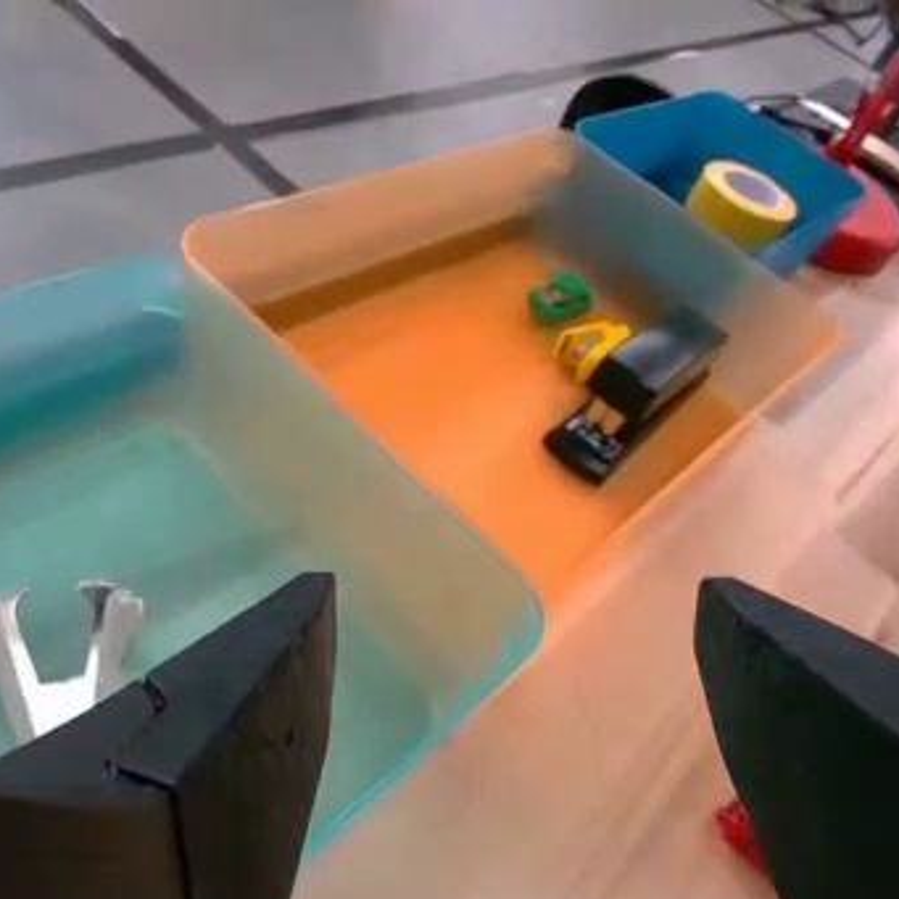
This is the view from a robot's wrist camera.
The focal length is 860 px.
With respect to the fingers, the black stapler at [636, 396] is located on the right.
Measured along the approach axis, the fingertips are short of the black stapler at [636, 396] by 0.257 m.
